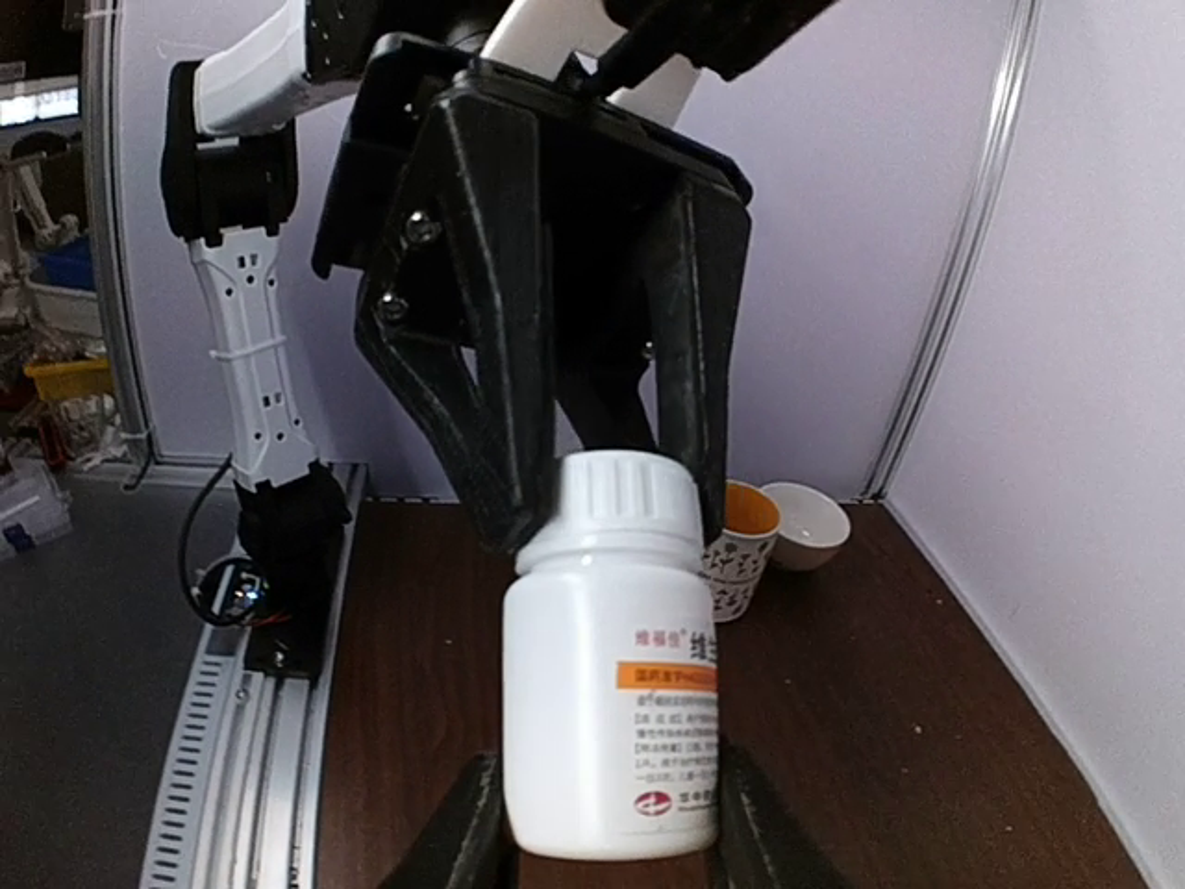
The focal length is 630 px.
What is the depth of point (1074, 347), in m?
0.56
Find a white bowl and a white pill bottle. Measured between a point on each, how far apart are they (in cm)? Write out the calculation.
White bowl: pixel (817, 526), depth ≈ 69.9 cm
White pill bottle: pixel (611, 730), depth ≈ 7.2 cm
Difference in the image plane ≈ 25.8 cm
Depth difference = 69.9 - 7.2 = 62.7 cm
Total distance = √(difference in the image plane² + depth difference²) = √(25.8² + 62.7²) = 67.8 cm
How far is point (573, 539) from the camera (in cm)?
8.5
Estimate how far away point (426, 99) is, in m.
0.11
